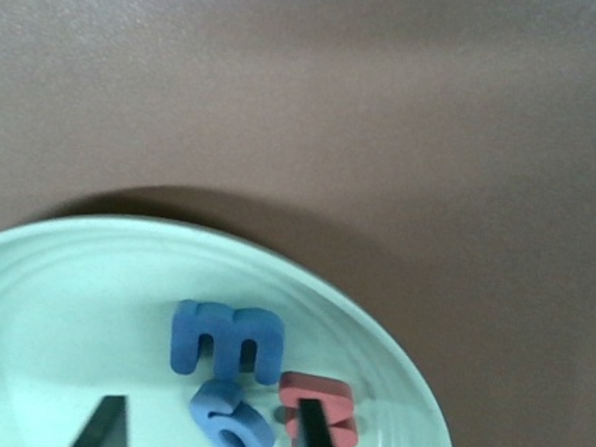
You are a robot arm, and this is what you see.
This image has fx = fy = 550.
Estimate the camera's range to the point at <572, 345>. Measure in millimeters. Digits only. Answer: 180
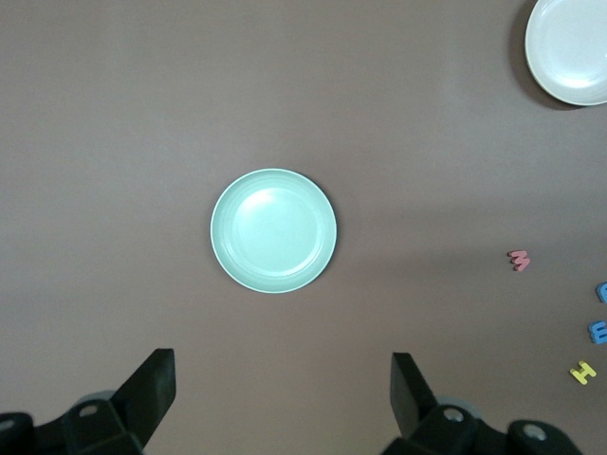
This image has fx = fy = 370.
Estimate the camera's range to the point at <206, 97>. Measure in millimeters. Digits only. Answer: 578
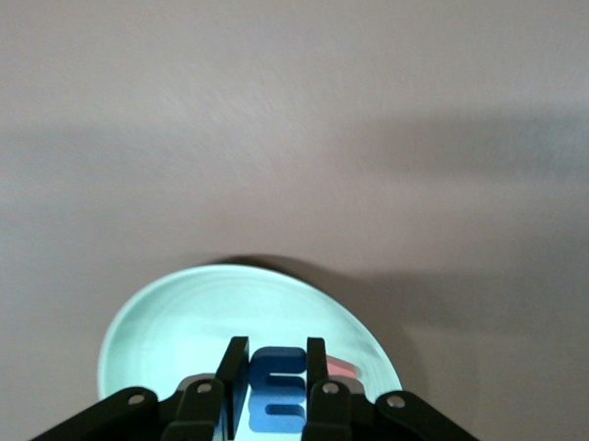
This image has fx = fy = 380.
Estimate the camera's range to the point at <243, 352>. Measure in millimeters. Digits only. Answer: 146
